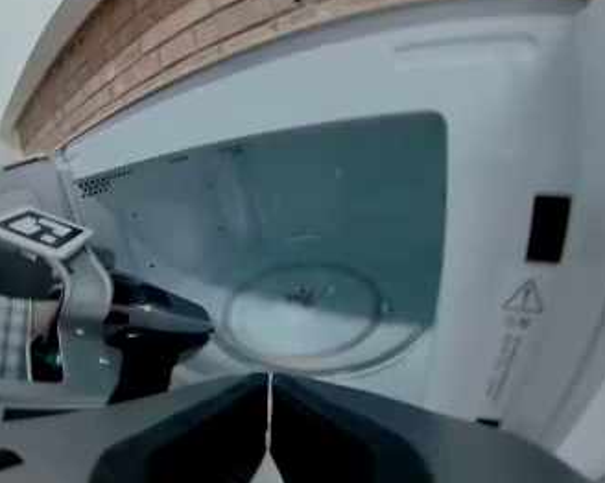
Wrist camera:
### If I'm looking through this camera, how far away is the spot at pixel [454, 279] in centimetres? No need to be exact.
9 cm

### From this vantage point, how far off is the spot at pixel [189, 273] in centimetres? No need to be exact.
35 cm

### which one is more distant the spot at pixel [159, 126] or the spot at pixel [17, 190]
the spot at pixel [17, 190]

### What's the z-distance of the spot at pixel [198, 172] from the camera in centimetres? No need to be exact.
36 cm

